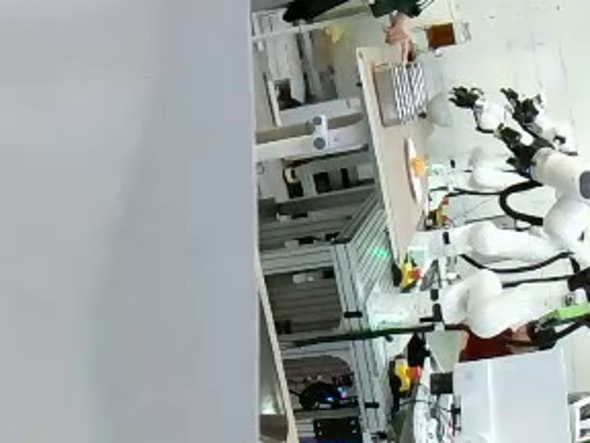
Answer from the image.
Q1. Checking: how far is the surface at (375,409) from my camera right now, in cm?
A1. 216.8cm

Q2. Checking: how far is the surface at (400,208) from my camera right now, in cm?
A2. 212.1cm

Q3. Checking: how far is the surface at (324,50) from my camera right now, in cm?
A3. 410.6cm

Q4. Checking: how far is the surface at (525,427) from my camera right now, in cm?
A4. 214.3cm

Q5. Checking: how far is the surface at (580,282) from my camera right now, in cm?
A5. 51.5cm

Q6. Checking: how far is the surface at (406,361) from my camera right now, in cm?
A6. 240.4cm

